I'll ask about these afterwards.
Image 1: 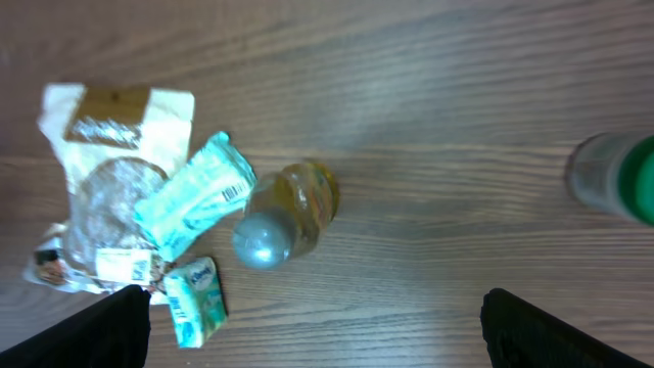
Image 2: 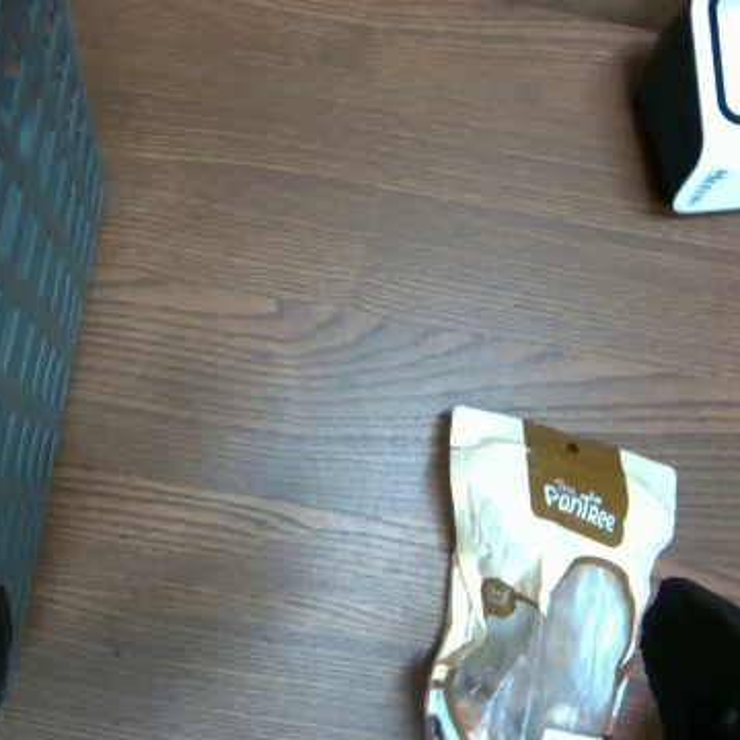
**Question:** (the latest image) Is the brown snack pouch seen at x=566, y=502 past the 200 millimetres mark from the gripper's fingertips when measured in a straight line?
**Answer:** yep

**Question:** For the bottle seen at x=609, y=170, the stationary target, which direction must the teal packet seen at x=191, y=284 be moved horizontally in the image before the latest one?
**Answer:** right

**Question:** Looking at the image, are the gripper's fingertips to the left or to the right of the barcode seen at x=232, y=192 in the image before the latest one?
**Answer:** right

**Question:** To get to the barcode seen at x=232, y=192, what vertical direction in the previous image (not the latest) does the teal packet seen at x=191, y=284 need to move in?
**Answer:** up

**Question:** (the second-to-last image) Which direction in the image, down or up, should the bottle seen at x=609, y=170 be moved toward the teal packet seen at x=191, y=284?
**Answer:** down

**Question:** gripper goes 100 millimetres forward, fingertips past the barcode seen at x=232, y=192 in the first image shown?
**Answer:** nope

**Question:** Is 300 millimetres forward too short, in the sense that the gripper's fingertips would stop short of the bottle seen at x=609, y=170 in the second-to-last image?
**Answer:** nope

